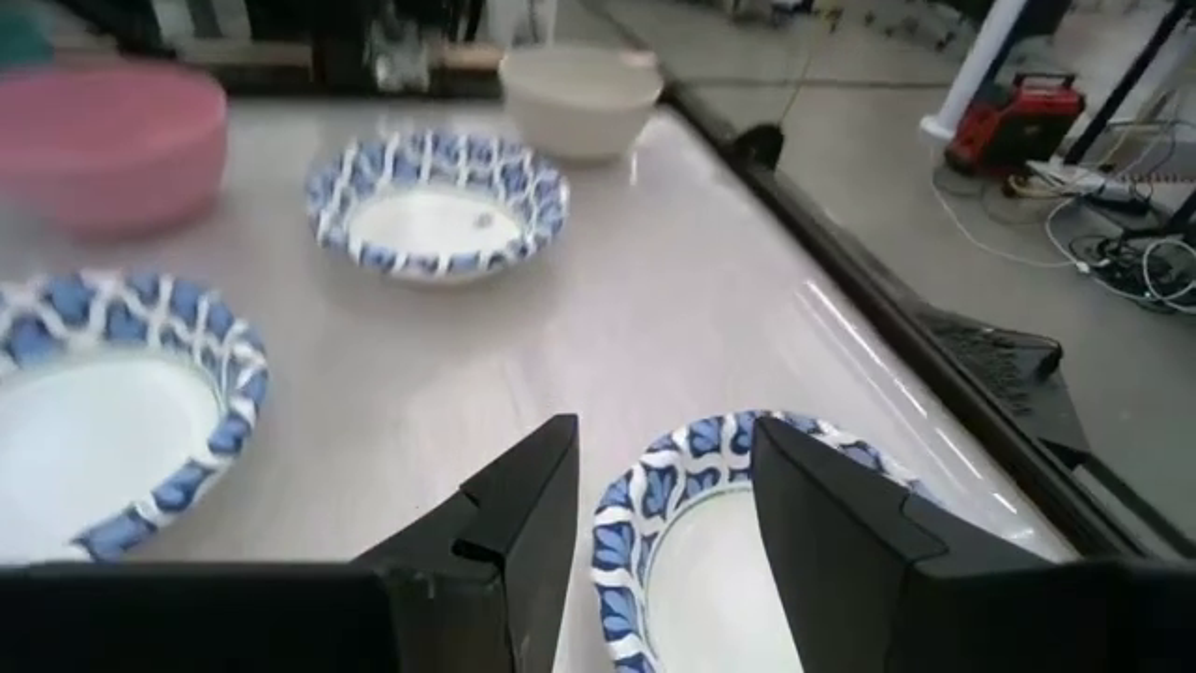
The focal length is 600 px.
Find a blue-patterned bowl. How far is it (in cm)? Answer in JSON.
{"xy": [438, 204], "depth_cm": 44.4}
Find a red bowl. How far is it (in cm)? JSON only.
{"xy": [114, 129], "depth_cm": 44.8}
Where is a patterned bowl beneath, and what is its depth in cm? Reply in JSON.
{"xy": [692, 468], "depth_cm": 27.7}
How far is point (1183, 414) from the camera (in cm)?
168.0
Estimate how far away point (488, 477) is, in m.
0.078
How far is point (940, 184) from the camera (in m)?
2.429
